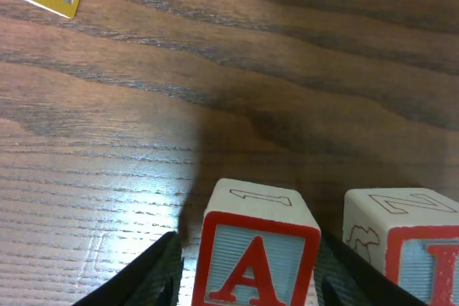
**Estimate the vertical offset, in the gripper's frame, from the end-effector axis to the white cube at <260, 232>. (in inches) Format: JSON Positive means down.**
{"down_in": -0.9}

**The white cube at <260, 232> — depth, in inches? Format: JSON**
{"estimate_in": 2.8}

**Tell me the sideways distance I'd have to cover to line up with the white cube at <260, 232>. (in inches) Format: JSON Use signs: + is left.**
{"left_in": -0.2}

